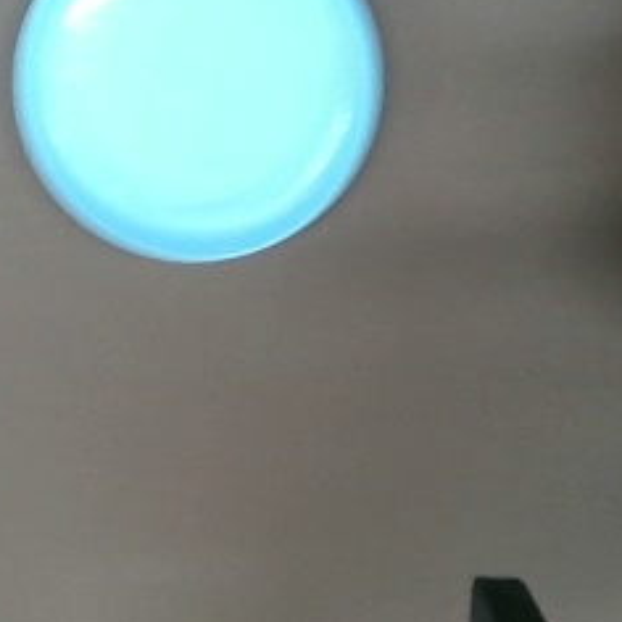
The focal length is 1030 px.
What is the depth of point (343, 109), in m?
0.538
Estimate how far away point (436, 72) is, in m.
0.546
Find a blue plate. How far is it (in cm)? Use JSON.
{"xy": [198, 64], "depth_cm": 53.4}
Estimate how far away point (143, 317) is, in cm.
57.7
